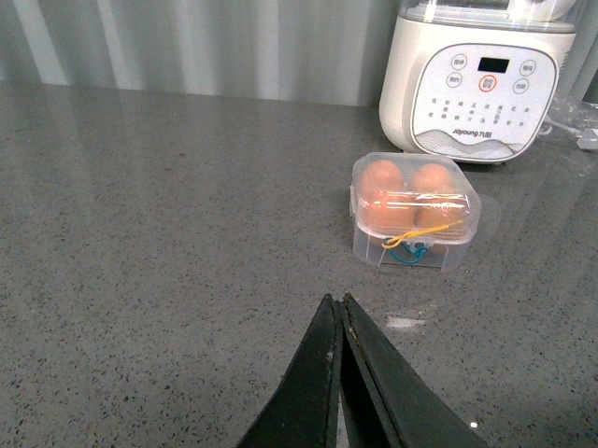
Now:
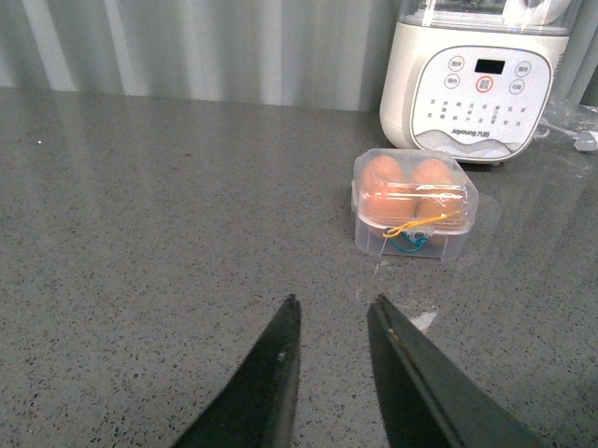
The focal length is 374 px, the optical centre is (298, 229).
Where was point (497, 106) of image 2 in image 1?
[500, 106]
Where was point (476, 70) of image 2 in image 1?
[480, 69]
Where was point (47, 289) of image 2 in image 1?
[34, 303]
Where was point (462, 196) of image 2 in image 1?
[464, 205]
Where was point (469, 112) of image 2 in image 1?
[471, 112]
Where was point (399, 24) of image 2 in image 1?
[400, 19]
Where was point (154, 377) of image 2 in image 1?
[145, 400]
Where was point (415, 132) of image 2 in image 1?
[415, 131]
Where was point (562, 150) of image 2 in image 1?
[564, 148]
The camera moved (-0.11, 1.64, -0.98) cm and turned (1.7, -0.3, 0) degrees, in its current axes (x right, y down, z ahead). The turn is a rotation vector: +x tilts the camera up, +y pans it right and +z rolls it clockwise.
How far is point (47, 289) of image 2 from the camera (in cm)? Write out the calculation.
Same point in image 1: (34, 303)
Lens distortion: small
Without the rotation = (34, 303) rotated by (-1.7, 0.3, 0) degrees = (35, 314)
Parallax in y = 314 − 289 = 25 px
Pixels from centre = 314 − 229 = 85 px
Depth = (focal length × move down − pixels from centre × move ahead) ÷ parallax = (374 × 1.64 − 85 × (-0.98)) ÷ 25 = (613.36 − (-83.3)) ÷ 25 = 696.66 ÷ 25 = 27.9 cm
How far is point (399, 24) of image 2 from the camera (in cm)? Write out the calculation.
Same point in image 1: (400, 19)
Lens distortion: small
Without the rotation = (400, 19) rotated by (-1.7, 0.3, 0) degrees = (400, 33)
Parallax in y = 33 − 24 = 9 px, too small to triangulate
Depth by eye ≈ 48.0 cm
